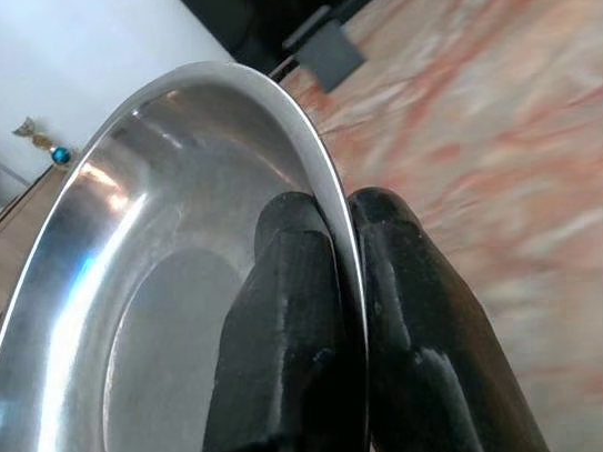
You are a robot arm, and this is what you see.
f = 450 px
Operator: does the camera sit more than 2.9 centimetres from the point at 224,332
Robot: Yes
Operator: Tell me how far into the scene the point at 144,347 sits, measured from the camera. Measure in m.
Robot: 0.175 metres
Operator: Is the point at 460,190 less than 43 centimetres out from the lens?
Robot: Yes
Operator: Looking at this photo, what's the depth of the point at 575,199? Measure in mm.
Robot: 222 millimetres
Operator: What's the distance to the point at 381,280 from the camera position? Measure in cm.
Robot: 6.5 centimetres
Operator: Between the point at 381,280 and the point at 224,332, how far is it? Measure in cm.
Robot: 2.4 centimetres
